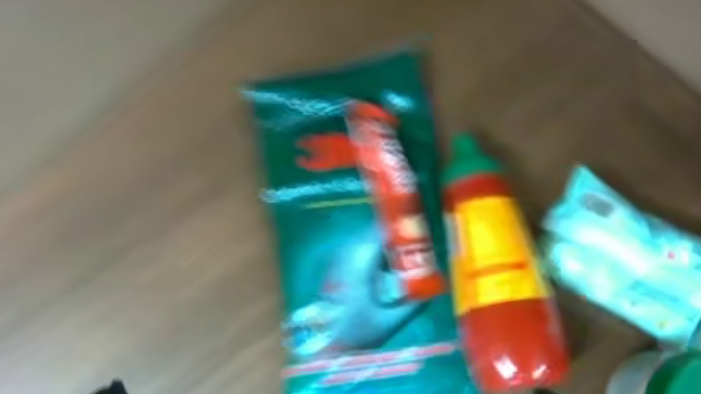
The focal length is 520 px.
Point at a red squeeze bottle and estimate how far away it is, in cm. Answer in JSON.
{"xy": [499, 283], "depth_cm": 32.8}
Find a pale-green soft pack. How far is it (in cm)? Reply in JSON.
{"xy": [628, 263], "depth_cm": 34.5}
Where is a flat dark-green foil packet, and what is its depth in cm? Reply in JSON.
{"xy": [356, 271], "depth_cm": 38.6}
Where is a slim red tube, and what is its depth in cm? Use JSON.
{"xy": [394, 200], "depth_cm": 39.1}
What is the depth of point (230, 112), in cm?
45.3
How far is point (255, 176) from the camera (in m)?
0.43
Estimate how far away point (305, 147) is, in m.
0.42
